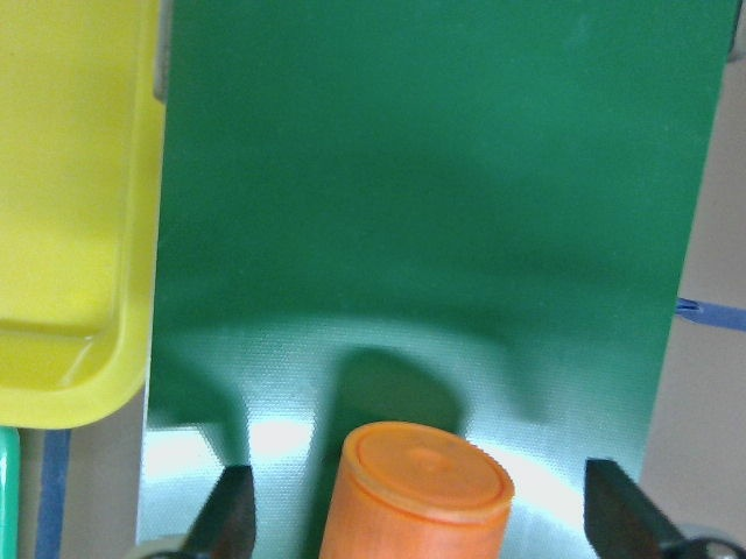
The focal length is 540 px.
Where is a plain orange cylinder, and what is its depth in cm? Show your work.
Position in the image: (417, 494)
Opposite edges: (335, 490), (513, 490)
Size in the image = 513 − 335 = 178 px
Physical size ≈ 4.6 cm
Distance = focal length × physical size ÷ size in the image = 540 × 4.6 ÷ 178 = 14.0 cm
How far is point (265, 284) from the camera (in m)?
0.147
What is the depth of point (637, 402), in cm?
16.6
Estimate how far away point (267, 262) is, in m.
0.146
